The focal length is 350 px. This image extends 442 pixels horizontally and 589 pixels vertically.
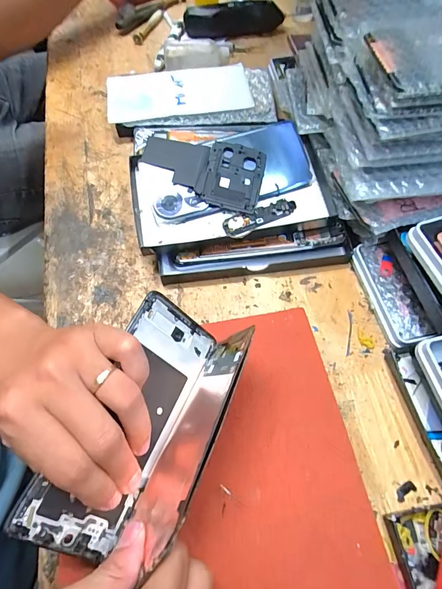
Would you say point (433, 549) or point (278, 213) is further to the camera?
point (278, 213)

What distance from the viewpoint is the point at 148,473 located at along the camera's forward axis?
23.1cm

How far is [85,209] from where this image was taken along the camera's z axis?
0.358m

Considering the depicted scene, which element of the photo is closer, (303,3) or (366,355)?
(366,355)

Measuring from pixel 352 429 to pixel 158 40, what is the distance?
55.0 centimetres

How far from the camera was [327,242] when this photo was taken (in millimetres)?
310

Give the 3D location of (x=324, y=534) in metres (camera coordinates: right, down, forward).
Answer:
(0.066, 0.153, 0.223)

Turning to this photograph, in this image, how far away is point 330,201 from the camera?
0.316m

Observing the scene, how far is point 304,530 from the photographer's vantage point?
8.82 inches

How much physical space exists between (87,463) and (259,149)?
0.949ft

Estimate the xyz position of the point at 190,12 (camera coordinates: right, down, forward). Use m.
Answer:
(-0.040, -0.372, 0.460)

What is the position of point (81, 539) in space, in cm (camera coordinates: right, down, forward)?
(-8.0, 14.2, 20.2)

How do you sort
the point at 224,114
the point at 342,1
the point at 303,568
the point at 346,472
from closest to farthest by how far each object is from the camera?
1. the point at 303,568
2. the point at 346,472
3. the point at 342,1
4. the point at 224,114

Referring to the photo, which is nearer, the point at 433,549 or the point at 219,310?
the point at 433,549

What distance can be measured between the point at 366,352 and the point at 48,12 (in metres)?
0.567

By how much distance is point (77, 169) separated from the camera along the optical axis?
0.383 meters

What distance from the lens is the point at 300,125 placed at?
12.93 inches

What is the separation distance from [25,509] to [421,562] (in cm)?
23.5

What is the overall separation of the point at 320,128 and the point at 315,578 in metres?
0.348

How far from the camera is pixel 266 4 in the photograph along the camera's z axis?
461mm

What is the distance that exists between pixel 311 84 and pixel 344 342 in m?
0.246

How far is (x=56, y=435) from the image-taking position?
185mm

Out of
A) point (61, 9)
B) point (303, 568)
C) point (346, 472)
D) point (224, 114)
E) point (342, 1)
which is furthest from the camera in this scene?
point (61, 9)
